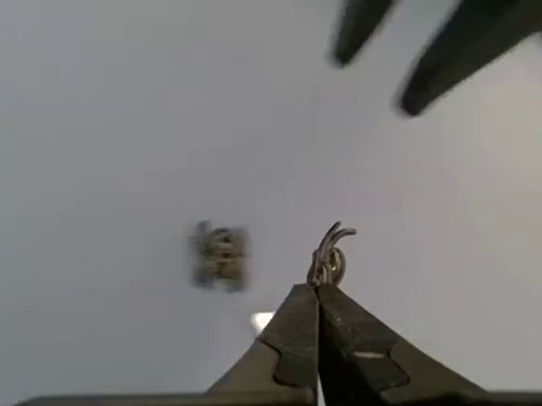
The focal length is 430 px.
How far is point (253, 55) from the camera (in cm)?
23.6
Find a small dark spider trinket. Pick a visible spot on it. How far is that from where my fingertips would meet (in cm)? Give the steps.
Where the fingertips would meet: at (314, 311), depth ≈ 10.9 cm
Small dark spider trinket: at (217, 243), depth ≈ 18.6 cm
Ahead = object depth - fingertip depth = 18.6 - 10.9 = 7.7 cm
Right of the fingertips ≈ -3.4 cm
Down from the fingertips ≈ -1.6 cm
Straight-line distance = √(ahead² + right² + down²) = √(7.7² + (-3.4)² + (-1.6)²) = 8.6 cm
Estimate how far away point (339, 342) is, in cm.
7.6
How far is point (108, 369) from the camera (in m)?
0.153
